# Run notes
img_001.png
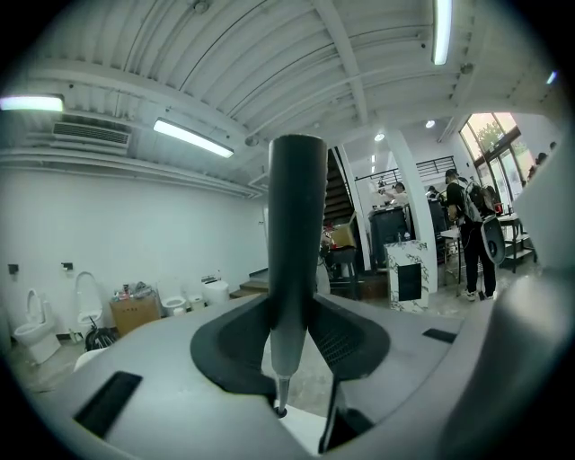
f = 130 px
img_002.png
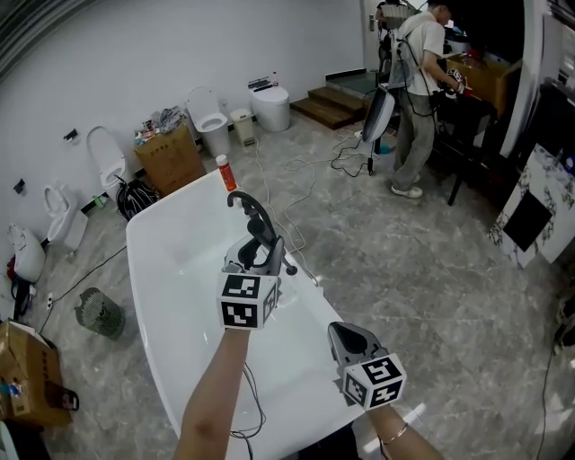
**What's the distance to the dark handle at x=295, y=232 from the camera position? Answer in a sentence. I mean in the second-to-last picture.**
That's 0.10 meters.

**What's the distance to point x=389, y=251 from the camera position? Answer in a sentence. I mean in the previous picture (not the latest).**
I'd estimate 1.88 meters.

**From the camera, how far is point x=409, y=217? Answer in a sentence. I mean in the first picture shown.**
It's about 2.63 meters away.

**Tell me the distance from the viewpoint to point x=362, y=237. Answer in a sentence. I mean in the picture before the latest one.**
It's roughly 3.00 meters from the lens.

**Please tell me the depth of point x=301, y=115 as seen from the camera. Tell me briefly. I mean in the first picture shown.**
Around 2.57 meters.

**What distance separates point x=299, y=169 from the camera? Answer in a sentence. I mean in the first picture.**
It's about 0.09 meters away.

